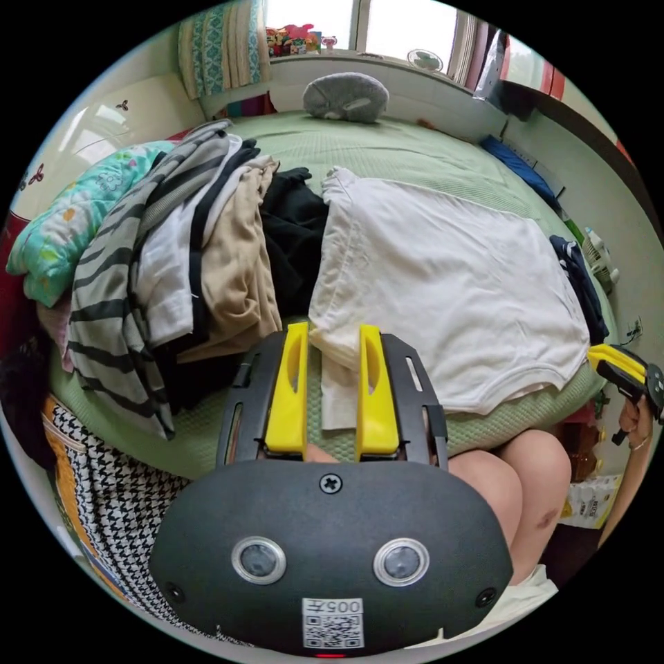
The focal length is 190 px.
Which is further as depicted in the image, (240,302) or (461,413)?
(461,413)

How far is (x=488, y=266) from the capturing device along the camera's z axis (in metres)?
0.211

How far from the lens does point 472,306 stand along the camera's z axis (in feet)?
0.618

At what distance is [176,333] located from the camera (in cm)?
9.4

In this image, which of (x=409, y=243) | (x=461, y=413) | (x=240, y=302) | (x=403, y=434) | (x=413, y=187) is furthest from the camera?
(x=413, y=187)

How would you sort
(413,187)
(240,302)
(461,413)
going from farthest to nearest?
1. (413,187)
2. (461,413)
3. (240,302)

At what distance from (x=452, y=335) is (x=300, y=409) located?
0.557 ft

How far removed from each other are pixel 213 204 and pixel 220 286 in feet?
0.256

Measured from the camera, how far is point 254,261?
11.9 cm

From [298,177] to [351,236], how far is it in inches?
5.35

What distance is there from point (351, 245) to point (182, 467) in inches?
11.38

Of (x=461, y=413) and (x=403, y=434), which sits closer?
(x=403, y=434)

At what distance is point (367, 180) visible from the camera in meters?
0.244

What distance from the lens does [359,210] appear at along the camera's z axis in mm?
183

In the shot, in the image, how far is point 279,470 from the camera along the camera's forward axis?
0.048 metres

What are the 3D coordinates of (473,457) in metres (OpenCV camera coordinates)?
(0.138, 0.121, 0.141)

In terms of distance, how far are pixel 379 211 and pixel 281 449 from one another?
242 millimetres

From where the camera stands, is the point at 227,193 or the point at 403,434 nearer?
the point at 403,434

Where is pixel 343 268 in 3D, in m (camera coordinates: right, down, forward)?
(0.008, -0.062, 0.169)

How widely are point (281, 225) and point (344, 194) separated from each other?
83 mm

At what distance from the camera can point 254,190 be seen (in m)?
0.132

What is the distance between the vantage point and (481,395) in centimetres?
15.4

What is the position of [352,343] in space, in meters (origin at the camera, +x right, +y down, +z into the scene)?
(0.014, 0.006, 0.159)
